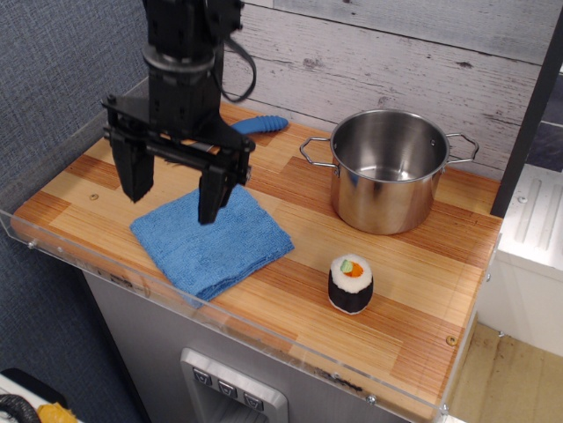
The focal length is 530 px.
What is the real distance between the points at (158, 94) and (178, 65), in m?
0.03
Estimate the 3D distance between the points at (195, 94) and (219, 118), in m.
0.04
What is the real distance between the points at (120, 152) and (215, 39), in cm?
10.1
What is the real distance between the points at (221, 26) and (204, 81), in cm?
3.6
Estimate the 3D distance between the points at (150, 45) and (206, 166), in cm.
7.7
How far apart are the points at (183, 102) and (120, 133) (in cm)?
5.6
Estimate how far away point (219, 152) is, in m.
0.33
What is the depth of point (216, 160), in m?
0.33
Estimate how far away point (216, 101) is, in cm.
34.5
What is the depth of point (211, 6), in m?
0.27
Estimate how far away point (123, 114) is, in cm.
33.1
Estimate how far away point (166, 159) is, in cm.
34.4
